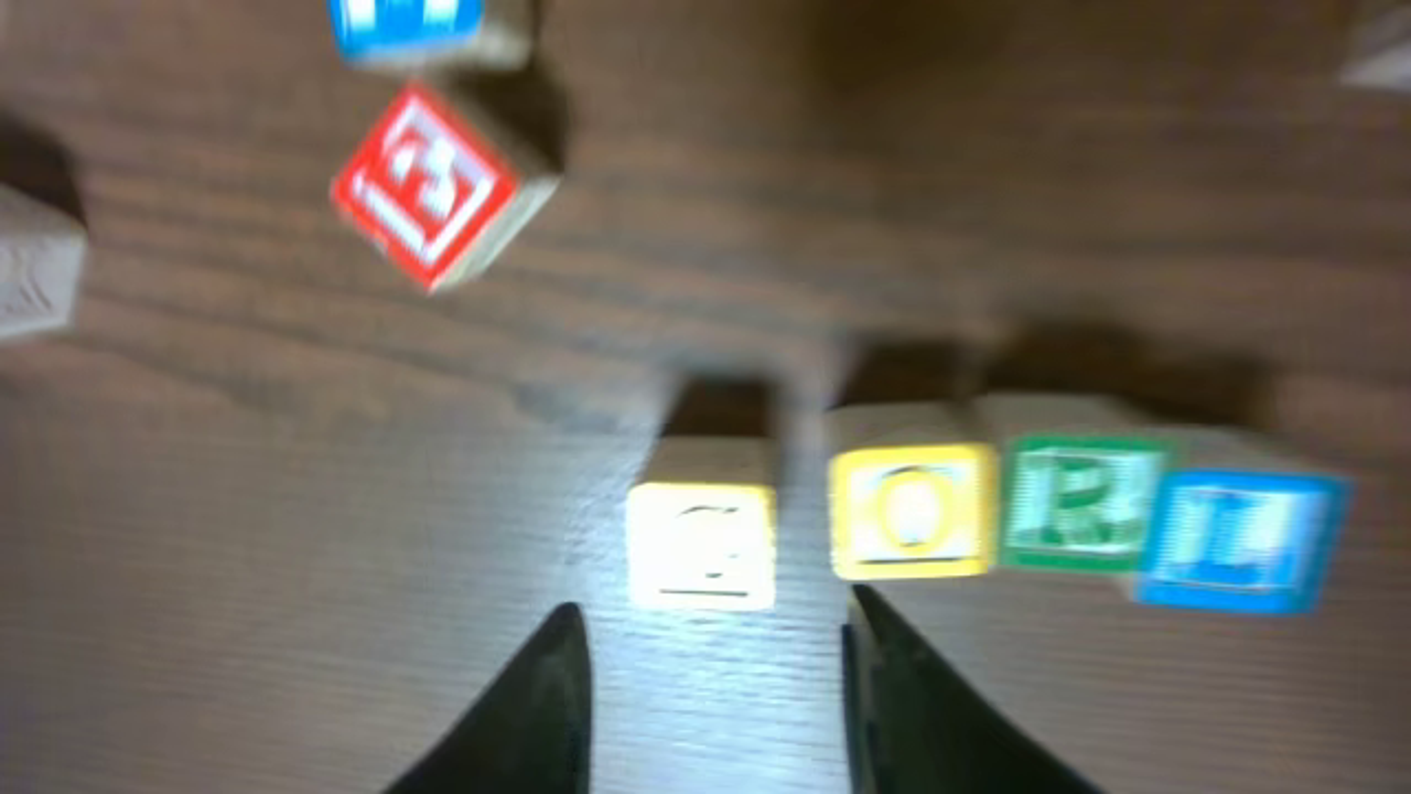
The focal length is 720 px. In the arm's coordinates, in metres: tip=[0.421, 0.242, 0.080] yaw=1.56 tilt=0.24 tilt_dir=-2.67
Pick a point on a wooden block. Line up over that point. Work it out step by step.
Wooden block: pixel (702, 495)
Where the gripper would land: (731, 496)
Error right in the picture ≈ -0.006 m
Error up in the picture ≈ 0.000 m
Picture right, in the arm's axes = (cos(yaw), sin(yaw)) = (cos(1.56), sin(1.56)) = (0.011, 1.000)
Picture up, in the arm's axes = (-sin(yaw), cos(yaw)) = (-1.000, 0.011)
Move = error right × picture right + error up × picture up = -0.006 × (0.011, 1.000) + 0.000 × (-1.000, 0.011) = (0.000, -0.006) m
Goal = tip + move = (0.421, 0.242) + (0.000, -0.006) = (0.421, 0.236) m
Distance to move = √(0.000² + (-0.006)²) = 0.006 m
Lined up to begin with (within 0.02 m)? 0.006 < 0.02, so yes
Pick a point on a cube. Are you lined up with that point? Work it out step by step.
Cube: pixel (400, 34)
Where the gripper would land: (731, 496)
Error right in the picture ≈ -0.064 m
Error up in the picture ≈ 0.092 m
Picture right, in the arm's axes = (cos(yaw), sin(yaw)) = (cos(1.56), sin(1.56)) = (0.011, 1.000)
Picture up, in the arm's axes = (-sin(yaw), cos(yaw)) = (-1.000, 0.011)
Move = error right × picture right + error up × picture up = -0.064 × (0.011, 1.000) + 0.092 × (-1.000, 0.011) = (-0.093, -0.063) m
Goal = tip + move = (0.421, 0.242) + (-0.093, -0.063) = (0.328, 0.179) m
Distance to move = √((-0.093)² + (-0.063)²) = 0.112 m
Lined up (within 0.02 m)? 0.112 ≥ 0.02, so no
